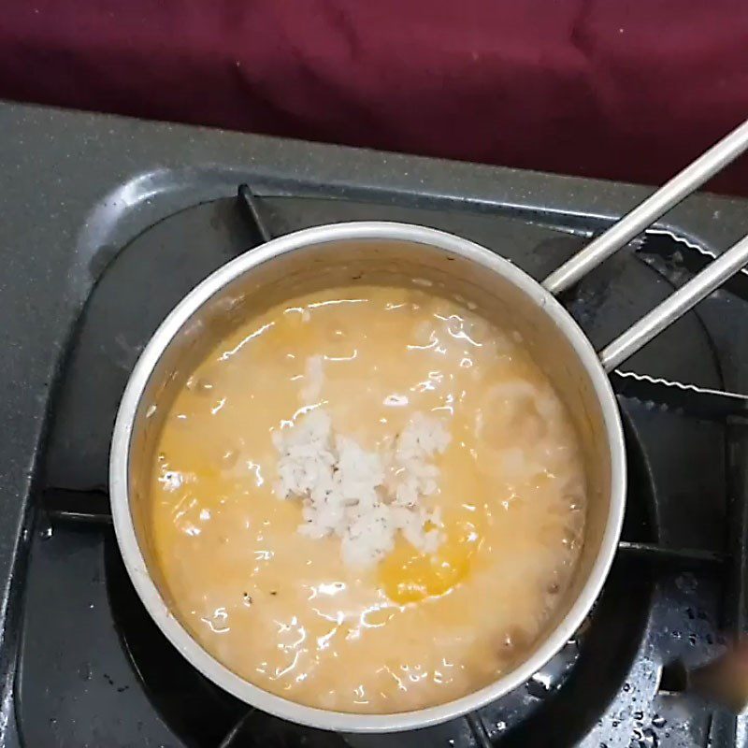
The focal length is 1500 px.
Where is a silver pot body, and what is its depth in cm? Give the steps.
Location: (371, 266)
Edge pixels: (121, 412), (618, 424)
Apparent size = sqrt((618 - 121)**2 + (424 - 412)**2) = 497 px
Physical size ~ 16.5 cm
Depth = focal length * physical size / apparent size = 1500 * 16.5 / 497 = 49.8 cm
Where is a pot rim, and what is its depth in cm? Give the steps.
Location: (192, 643)
Edge pixels: (169, 640), (566, 310)
Apparent size = sqrt((566 - 169)**2 + (640 - 310)**2) = 516 px
Physical size ~ 16.0 cm
Depth = focal length * physical size / apparent size = 1500 * 16.0 / 516 = 46.5 cm
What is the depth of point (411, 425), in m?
0.518
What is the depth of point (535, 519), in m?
0.512
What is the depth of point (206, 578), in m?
0.502
